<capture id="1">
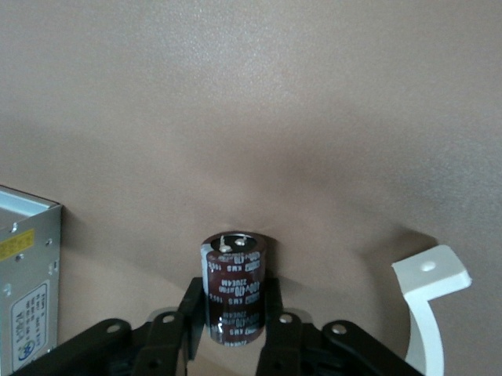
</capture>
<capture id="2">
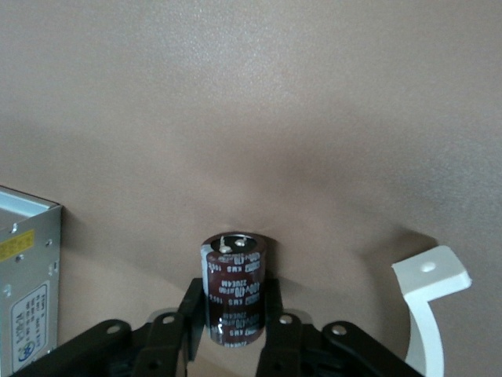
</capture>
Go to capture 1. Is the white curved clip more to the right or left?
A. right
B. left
A. right
